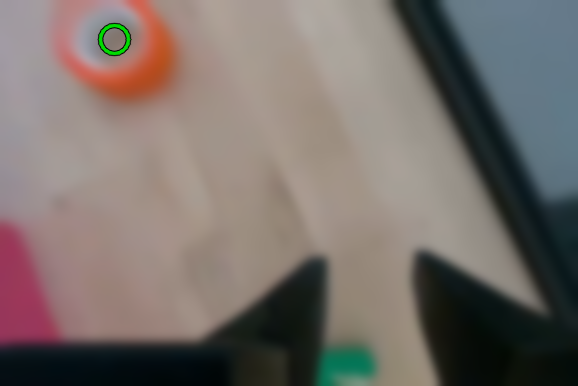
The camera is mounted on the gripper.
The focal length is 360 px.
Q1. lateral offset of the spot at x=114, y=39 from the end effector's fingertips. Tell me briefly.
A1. Roughly 146 millimetres left for the spot at x=114, y=39.

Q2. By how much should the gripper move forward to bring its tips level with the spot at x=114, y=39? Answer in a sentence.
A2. The spot at x=114, y=39 is 146 millimetres ahead.

